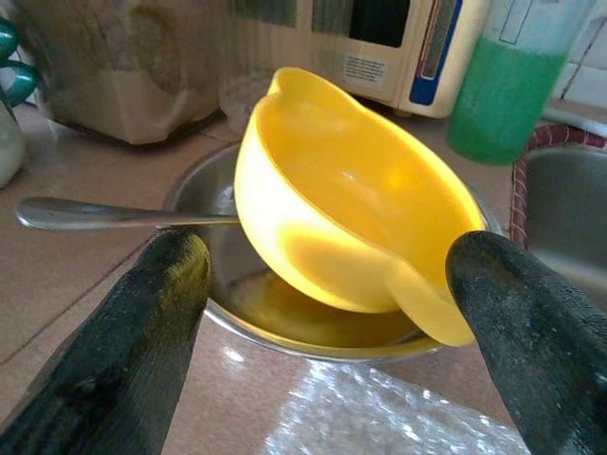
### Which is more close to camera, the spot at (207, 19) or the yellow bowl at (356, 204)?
yellow bowl at (356, 204)

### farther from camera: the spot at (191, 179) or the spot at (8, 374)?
spot at (191, 179)

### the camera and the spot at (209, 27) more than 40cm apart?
no

